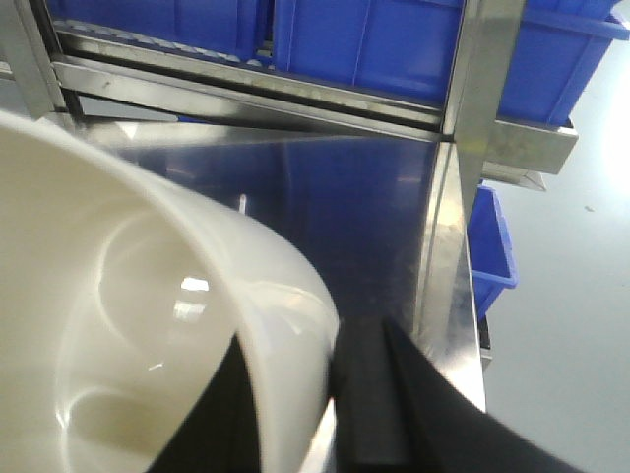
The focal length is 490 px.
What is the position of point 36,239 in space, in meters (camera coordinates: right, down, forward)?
(-0.084, 0.006, 0.147)

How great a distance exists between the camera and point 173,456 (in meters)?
0.07

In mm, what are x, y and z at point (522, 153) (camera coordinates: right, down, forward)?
(294, -94, 695)

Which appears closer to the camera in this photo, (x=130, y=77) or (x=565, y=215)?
(x=130, y=77)

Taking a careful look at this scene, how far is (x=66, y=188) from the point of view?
0.14 m

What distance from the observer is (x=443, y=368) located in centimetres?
38.7

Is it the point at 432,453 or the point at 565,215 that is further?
the point at 565,215

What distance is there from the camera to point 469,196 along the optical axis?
0.70 metres

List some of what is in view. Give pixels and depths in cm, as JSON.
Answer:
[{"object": "bin", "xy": [119, 315], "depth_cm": 16.2}]

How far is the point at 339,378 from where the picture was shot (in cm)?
9.4

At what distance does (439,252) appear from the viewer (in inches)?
19.16

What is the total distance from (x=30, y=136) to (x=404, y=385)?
3.90 inches

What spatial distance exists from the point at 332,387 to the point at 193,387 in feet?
0.24

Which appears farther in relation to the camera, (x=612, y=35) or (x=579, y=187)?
(x=579, y=187)

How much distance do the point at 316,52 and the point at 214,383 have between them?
66.0 centimetres

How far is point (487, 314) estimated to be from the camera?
1315 millimetres

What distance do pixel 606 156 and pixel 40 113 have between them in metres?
1.91

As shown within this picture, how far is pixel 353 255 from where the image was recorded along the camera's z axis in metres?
0.48
